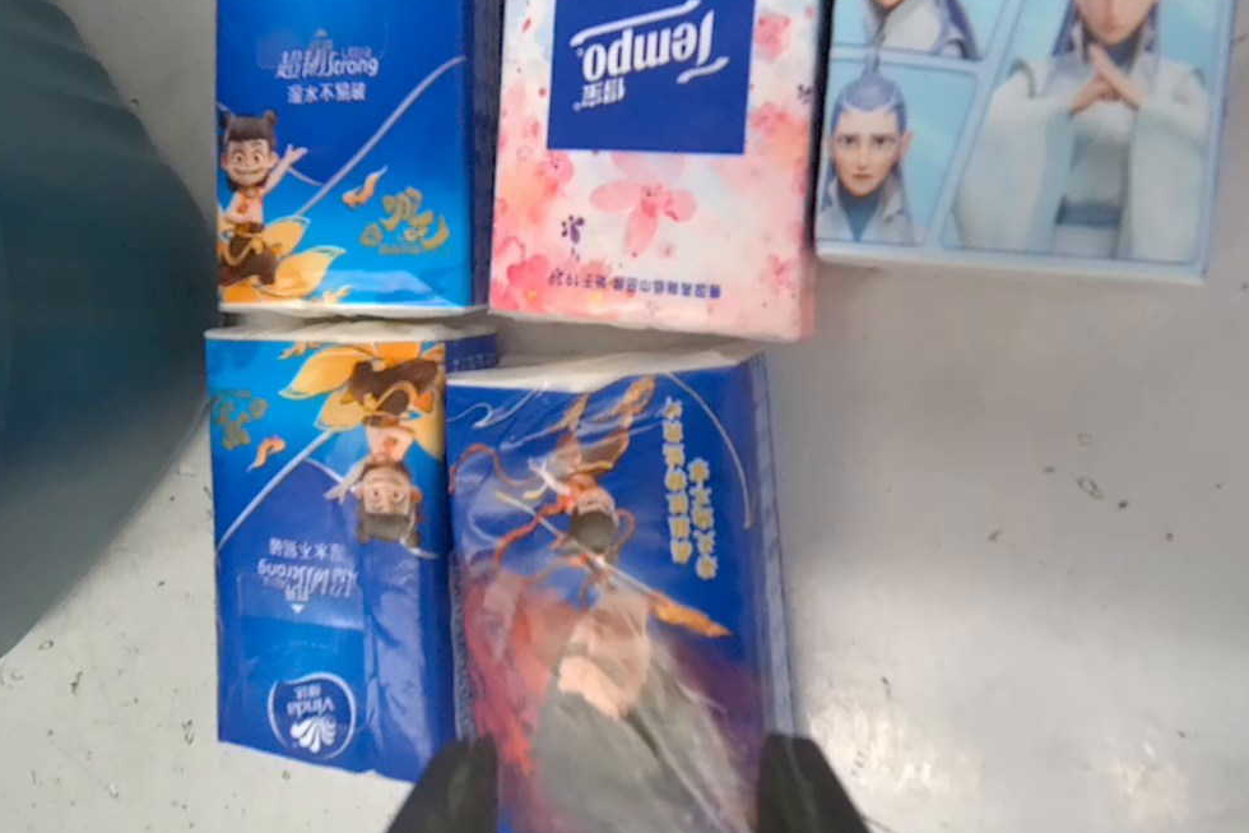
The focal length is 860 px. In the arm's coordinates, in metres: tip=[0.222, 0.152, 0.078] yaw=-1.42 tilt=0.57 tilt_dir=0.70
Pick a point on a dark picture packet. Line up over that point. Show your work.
Dark picture packet: pixel (607, 542)
Going straight down, the gripper lands at: (704, 661)
Offset right in the image ≈ -0.016 m
Offset up in the image ≈ 0.015 m
Image right, in the arm's axes = (cos(yaw), sin(yaw)) = (cos(-1.42), sin(-1.42)) = (0.150, -0.989)
Image up, in the arm's axes = (-sin(yaw), cos(yaw)) = (0.989, 0.150)
Move = offset right · image right + offset up · image up = -0.016 · (0.150, -0.989) + 0.015 · (0.989, 0.150) = (0.012, 0.018) m
Target = tip + move = (0.222, 0.152) + (0.012, 0.018) = (0.234, 0.170) m
Length of the move = √(0.012² + 0.018²) = 0.022 m
Lined up before moving (within 0.02 m)? 0.022 ≥ 0.02, so no
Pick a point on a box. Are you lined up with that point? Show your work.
Box: pixel (17, 277)
Going straight down, the gripper lands at: (704, 661)
Offset right in the image ≈ -0.103 m
Offset up in the image ≈ 0.053 m
Image right, in the arm's axes = (cos(yaw), sin(yaw)) = (cos(-1.42), sin(-1.42)) = (0.150, -0.989)
Image up, in the arm's axes = (-sin(yaw), cos(yaw)) = (0.989, 0.150)
Move = offset right · image right + offset up · image up = -0.103 · (0.150, -0.989) + 0.053 · (0.989, 0.150) = (0.037, 0.110) m
Target = tip + move = (0.222, 0.152) + (0.037, 0.110) = (0.259, 0.262) m
Length of the move = √(0.037² + 0.110²) = 0.116 m
Lined up (within 0.02 m)? 0.116 ≥ 0.02, so no
